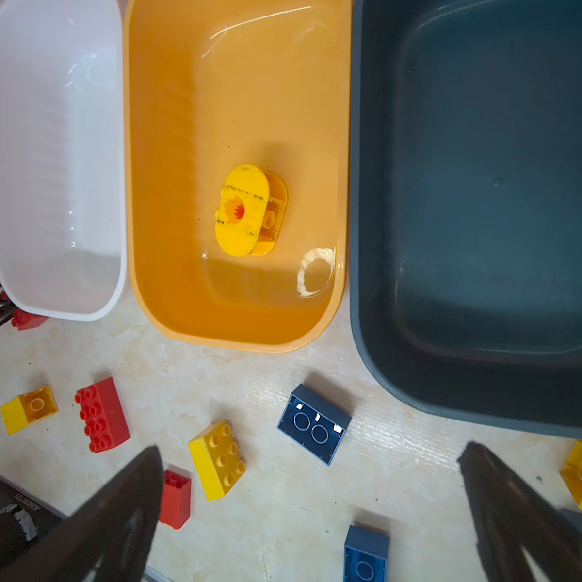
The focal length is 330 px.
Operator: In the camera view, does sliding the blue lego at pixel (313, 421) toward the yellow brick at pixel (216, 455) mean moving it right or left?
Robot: left
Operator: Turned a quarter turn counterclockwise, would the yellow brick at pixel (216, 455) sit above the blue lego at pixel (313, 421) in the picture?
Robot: no
